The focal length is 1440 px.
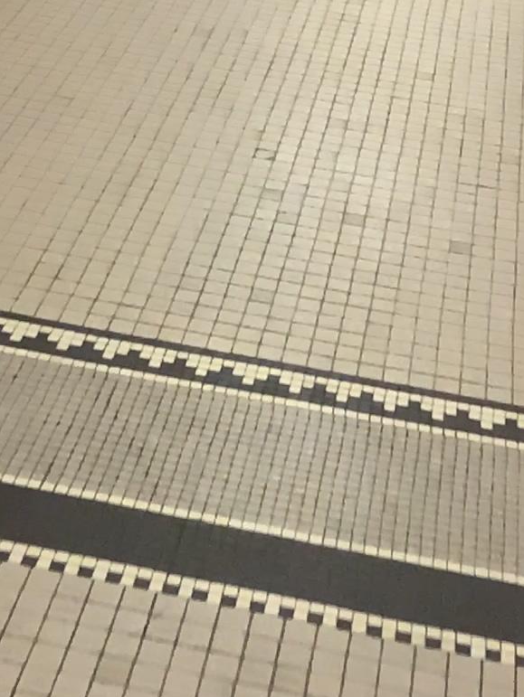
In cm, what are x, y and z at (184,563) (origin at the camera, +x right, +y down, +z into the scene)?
(-11, 30, 201)

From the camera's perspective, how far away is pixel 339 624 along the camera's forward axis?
1.94 meters

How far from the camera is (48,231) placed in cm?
272

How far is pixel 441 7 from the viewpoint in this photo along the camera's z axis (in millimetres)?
3979

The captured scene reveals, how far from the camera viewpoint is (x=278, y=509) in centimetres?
213

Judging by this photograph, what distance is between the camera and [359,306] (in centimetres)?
261

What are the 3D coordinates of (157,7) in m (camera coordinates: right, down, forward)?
(-0.27, -0.89, 3.73)

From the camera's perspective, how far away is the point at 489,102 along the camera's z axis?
346 centimetres

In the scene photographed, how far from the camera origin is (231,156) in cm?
306

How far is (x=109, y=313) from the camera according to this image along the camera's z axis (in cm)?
251

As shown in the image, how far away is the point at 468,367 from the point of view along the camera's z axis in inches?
98.0
